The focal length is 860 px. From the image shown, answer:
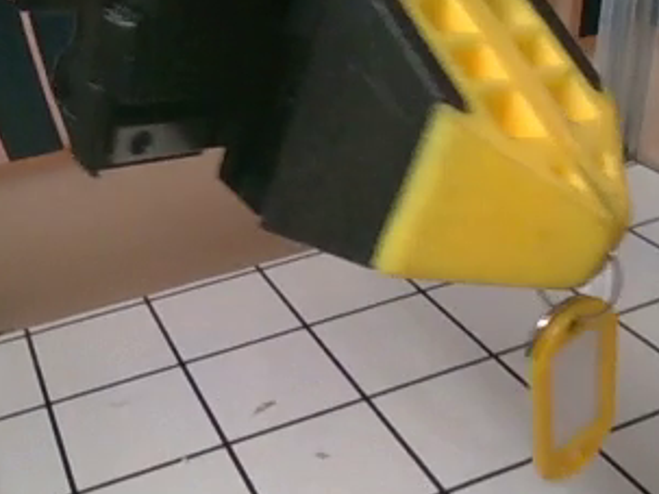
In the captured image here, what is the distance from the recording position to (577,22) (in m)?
0.881

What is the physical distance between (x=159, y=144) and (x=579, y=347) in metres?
0.097

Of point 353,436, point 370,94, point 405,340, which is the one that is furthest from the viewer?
point 405,340

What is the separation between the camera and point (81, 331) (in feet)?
2.191

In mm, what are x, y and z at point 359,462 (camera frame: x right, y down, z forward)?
(19, 133, 523)

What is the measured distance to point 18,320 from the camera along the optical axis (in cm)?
74.5

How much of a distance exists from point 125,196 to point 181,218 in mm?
54

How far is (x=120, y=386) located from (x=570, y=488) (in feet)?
1.017

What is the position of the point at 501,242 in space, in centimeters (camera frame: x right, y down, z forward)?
(3.0, 0.0, 15.5)

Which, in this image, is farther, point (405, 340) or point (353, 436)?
point (405, 340)

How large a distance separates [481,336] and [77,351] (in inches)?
11.99

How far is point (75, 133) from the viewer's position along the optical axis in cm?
18.3

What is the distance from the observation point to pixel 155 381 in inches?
23.82

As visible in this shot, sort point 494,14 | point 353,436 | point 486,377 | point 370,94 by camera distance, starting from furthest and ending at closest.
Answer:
point 486,377 > point 353,436 > point 494,14 > point 370,94

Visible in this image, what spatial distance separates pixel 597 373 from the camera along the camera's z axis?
0.169m

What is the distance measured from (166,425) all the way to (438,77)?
1.500 feet

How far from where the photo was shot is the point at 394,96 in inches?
5.95

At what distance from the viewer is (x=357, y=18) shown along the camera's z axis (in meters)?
0.155

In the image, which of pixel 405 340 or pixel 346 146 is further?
pixel 405 340

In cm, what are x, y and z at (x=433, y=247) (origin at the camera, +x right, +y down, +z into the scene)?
(1.8, 0.0, 15.6)

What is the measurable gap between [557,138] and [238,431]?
1.416 feet

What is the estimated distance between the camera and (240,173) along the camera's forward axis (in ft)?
0.637

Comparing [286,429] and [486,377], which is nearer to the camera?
[286,429]
